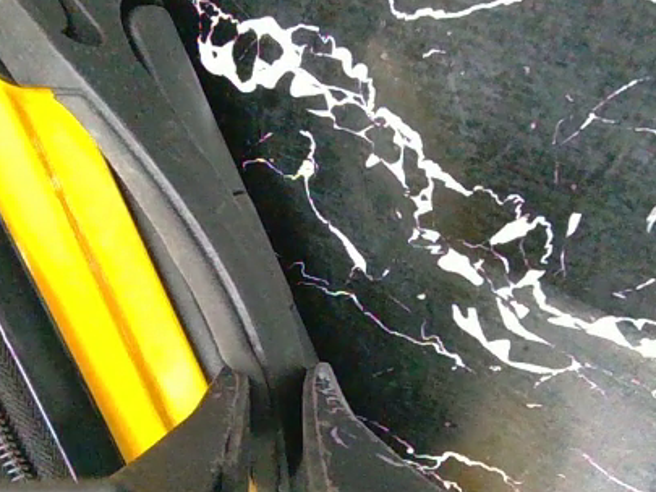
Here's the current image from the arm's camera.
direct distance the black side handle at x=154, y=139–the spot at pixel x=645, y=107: 12 cm
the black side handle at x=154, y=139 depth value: 13 cm
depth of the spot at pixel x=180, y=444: 9 cm
